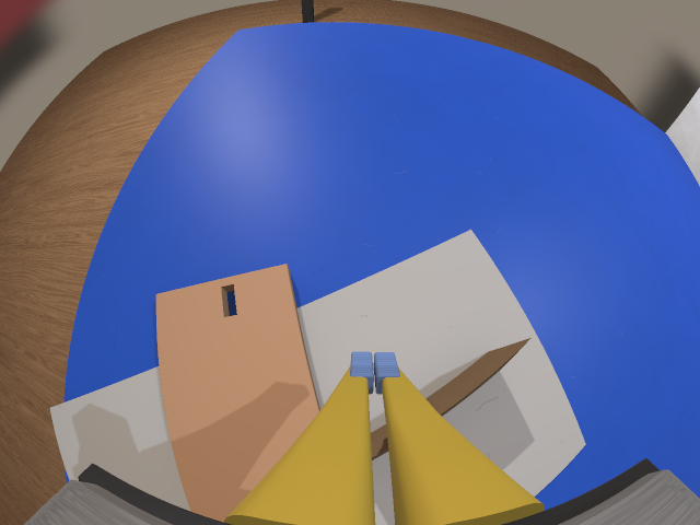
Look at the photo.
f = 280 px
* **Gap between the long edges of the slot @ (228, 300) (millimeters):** 9 mm
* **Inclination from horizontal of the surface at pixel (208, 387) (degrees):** 0°
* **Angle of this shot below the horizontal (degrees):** 65°
